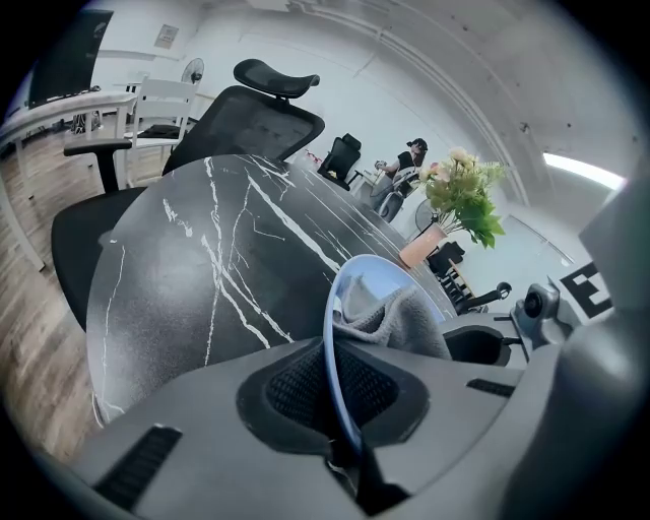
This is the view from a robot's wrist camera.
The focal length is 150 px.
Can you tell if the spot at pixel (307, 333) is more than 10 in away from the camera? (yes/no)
no
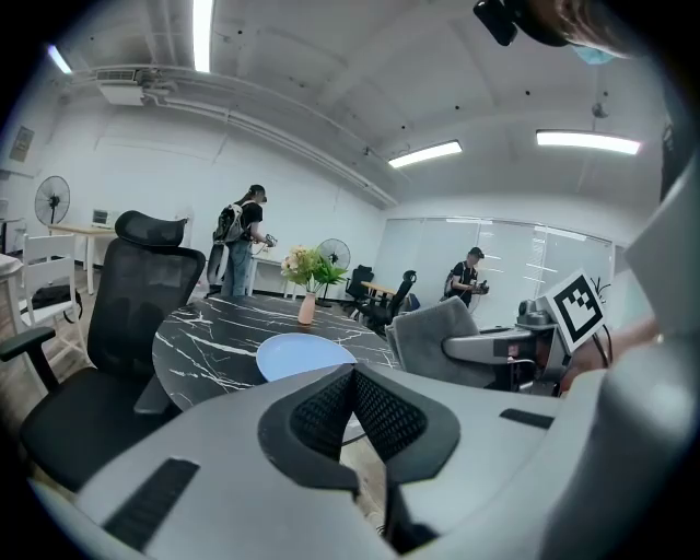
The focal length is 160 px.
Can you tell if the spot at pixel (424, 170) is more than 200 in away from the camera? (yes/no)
no
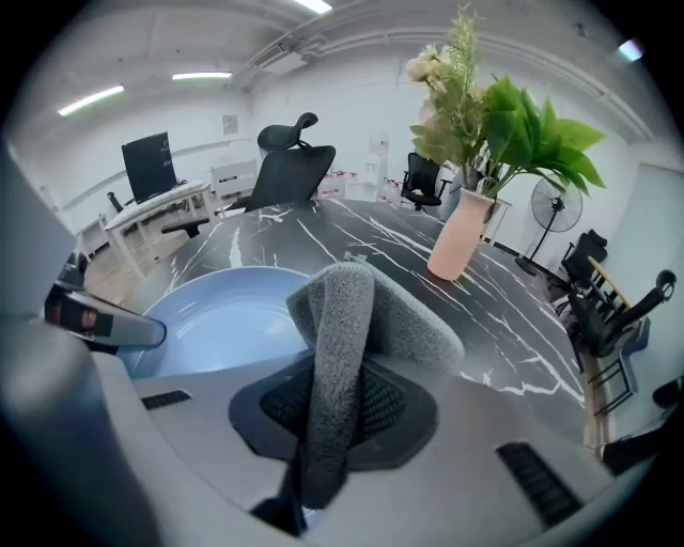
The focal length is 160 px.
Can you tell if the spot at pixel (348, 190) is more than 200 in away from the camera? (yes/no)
no
